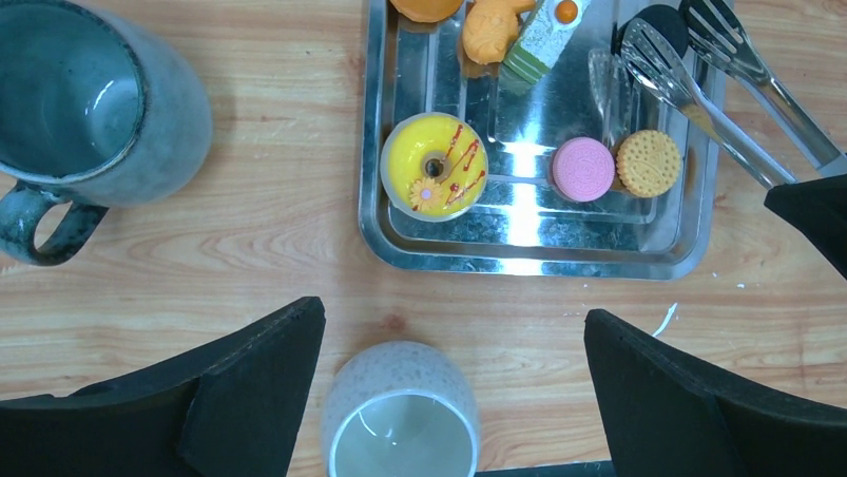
**Question:** If pixels are streamed from the bottom row upward, does the grey mug at pixel [107, 129] arrive after the off-white mug at pixel [402, 426]?
**Answer:** yes

**Question:** Suppose you stand behind the camera facing the same way. Which shoulder, left or right, is the pink cake farther from?
**Answer:** left

**Question:** To slide the biscuit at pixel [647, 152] away from the off-white mug at pixel [402, 426], which way should I push it, right or left, from the camera's view?
**Answer:** right

**Question:** To move the view from the pink cake over to the grey mug at pixel [107, 129], should the frame pan right or left?
**Answer:** left

**Question:** From which side should air be blown at the biscuit to move it away from the photo's middle, right or left?
**Answer:** left

**Question:** Which side of the grey mug at pixel [107, 129] do I put my fingers on to slide it closer to the gripper, left or right, in the camera view?
**Answer:** left

